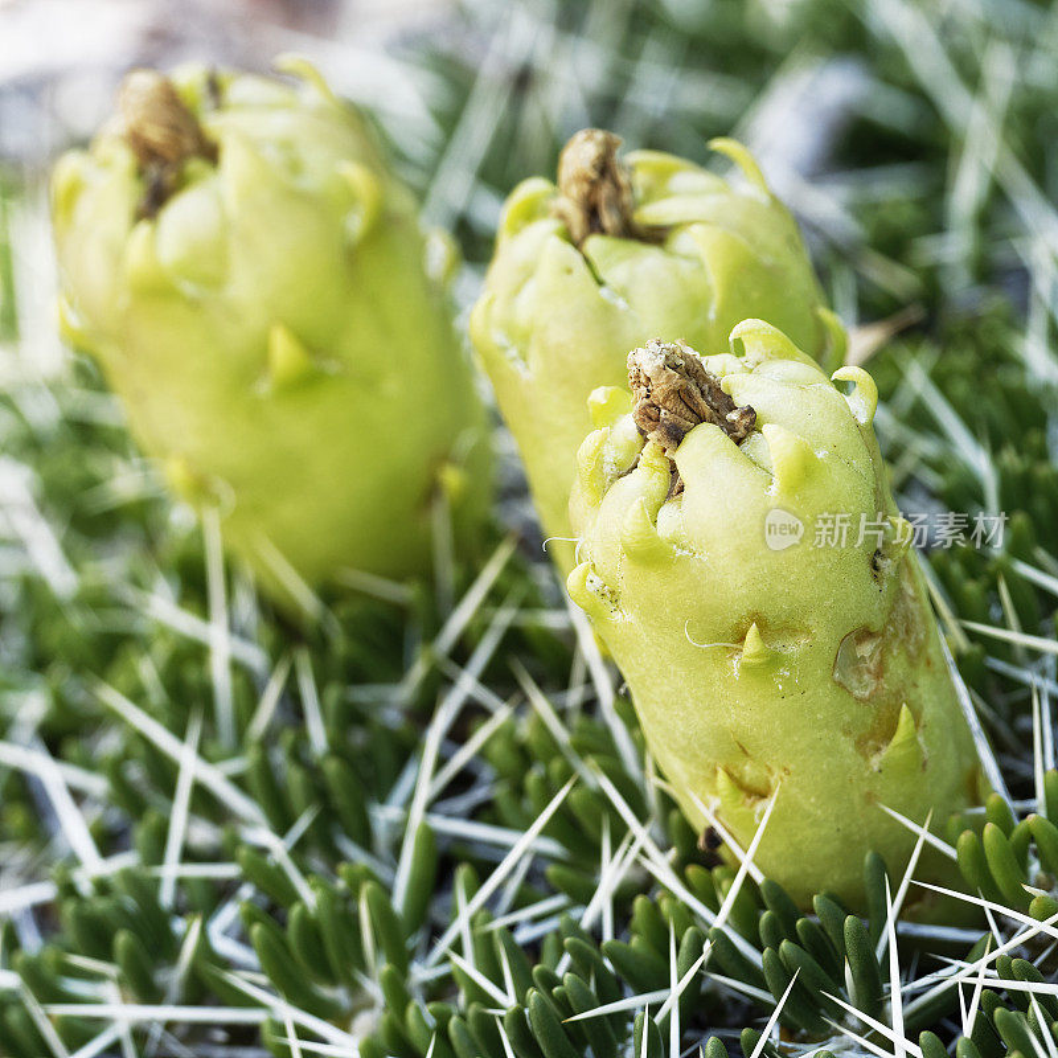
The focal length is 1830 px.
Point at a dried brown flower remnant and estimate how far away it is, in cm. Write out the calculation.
Position in the image: (159, 134)
Edge pixels: (146, 70), (171, 193)
Apparent size = √((171 − 146)² + (193 − 70)²) = 126 px
True size ≈ 1.1 cm
Depth = focal length × true size / apparent size = 1830 × 1.1 / 126 = 16.0 cm
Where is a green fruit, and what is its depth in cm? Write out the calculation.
Position in the image: (767, 606)
Edge pixels: (672, 344), (862, 899)
Apparent size = √((862 − 672)² + (899 − 344)²) = 587 px
True size ≈ 3.9 cm
Depth = focal length × true size / apparent size = 1830 × 3.9 / 587 = 12.2 cm
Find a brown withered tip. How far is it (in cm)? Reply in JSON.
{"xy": [680, 397], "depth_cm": 11.9}
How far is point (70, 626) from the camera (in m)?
0.20
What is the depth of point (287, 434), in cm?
17.0
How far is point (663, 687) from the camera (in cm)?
12.6
